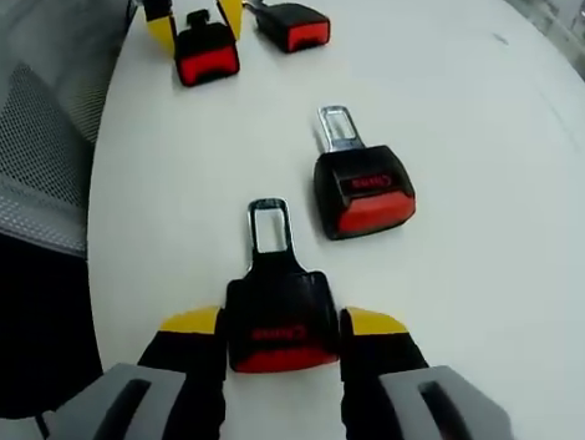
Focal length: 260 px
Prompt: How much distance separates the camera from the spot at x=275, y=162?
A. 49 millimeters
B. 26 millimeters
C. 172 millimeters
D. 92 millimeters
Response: C. 172 millimeters

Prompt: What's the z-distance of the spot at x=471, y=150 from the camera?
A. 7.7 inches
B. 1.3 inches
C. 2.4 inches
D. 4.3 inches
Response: A. 7.7 inches

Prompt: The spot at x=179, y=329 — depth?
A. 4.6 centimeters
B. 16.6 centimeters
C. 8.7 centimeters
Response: C. 8.7 centimeters

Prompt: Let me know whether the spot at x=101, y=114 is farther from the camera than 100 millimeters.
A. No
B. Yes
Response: B. Yes

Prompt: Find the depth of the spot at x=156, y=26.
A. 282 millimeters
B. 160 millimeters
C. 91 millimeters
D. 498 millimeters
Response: B. 160 millimeters

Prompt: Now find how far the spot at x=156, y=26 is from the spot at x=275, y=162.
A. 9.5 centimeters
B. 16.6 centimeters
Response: B. 16.6 centimeters

